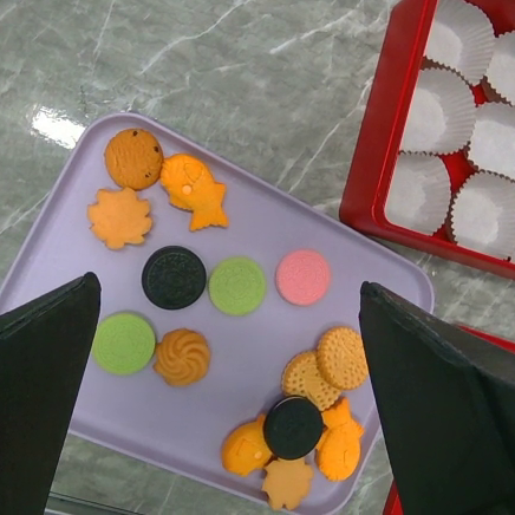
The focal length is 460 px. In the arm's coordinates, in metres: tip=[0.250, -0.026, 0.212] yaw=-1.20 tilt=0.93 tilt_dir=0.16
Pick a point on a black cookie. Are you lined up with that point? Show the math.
Black cookie: at (173, 278)
Spot straight below the gripper: (169, 264)
Error right in the image ≈ 0.003 m
Error up in the image ≈ -0.010 m
Image right, in the arm's axes = (cos(yaw), sin(yaw)) = (cos(-1.20), sin(-1.20)) = (0.362, -0.932)
Image up, in the arm's axes = (-sin(yaw), cos(yaw)) = (0.932, 0.362)
Move = error right × image right + error up × image up = 0.003 × (0.362, -0.932) + (-0.010) × (0.932, 0.362) = (-0.008, -0.006) m
Goal = tip + move = (0.250, -0.026) + (-0.008, -0.006) = (0.242, -0.032) m
Length of the move = √((-0.008)² + (-0.006)²) = 0.010 m
Lined up (within 0.02 m)? 0.010 < 0.02, so yes
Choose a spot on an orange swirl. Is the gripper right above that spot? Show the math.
Orange swirl: at (183, 354)
Spot straight below the gripper: (169, 264)
Error right in the image ≈ 0.011 m
Error up in the image ≈ -0.065 m
Image right, in the arm's axes = (cos(yaw), sin(yaw)) = (cos(-1.20), sin(-1.20)) = (0.362, -0.932)
Image up, in the arm's axes = (-sin(yaw), cos(yaw)) = (0.932, 0.362)
Move = error right × image right + error up × image up = 0.011 × (0.362, -0.932) + (-0.065) × (0.932, 0.362) = (-0.057, -0.034) m
Goal = tip + move = (0.250, -0.026) + (-0.057, -0.034) = (0.193, -0.060) m
Length of the move = √((-0.057)² + (-0.034)²) = 0.066 m
Lined up (within 0.02 m)? 0.066 ≥ 0.02, so no
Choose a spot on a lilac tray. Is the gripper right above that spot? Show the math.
Lilac tray: at (168, 427)
Spot straight below the gripper: (169, 264)
Error right in the image ≈ 0.002 m
Error up in the image ≈ -0.121 m
Image right, in the arm's axes = (cos(yaw), sin(yaw)) = (cos(-1.20), sin(-1.20)) = (0.362, -0.932)
Image up, in the arm's axes = (-sin(yaw), cos(yaw)) = (0.932, 0.362)
Move = error right × image right + error up × image up = 0.002 × (0.362, -0.932) + (-0.121) × (0.932, 0.362) = (-0.112, -0.046) m
Goal = tip + move = (0.250, -0.026) + (-0.112, -0.046) = (0.138, -0.072) m
Length of the move = √((-0.112)² + (-0.046)²) = 0.121 m
Lined up (within 0.02 m)? 0.121 ≥ 0.02, so no
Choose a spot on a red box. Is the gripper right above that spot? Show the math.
Red box: at (512, 12)
Spot straight below the gripper: (169, 264)
Error right in the image ≈ 0.262 m
Error up in the image ≈ 0.201 m
Image right, in the arm's axes = (cos(yaw), sin(yaw)) = (cos(-1.20), sin(-1.20)) = (0.362, -0.932)
Image up, in the arm's axes = (-sin(yaw), cos(yaw)) = (0.932, 0.362)
Move = error right × image right + error up × image up = 0.262 × (0.362, -0.932) + 0.201 × (0.932, 0.362) = (0.282, -0.171) m
Goal = tip + move = (0.250, -0.026) + (0.282, -0.171) = (0.532, -0.197) m
Length of the move = √(0.282² + (-0.171)²) = 0.330 m
Lined up (within 0.02 m)? 0.330 ≥ 0.02, so no
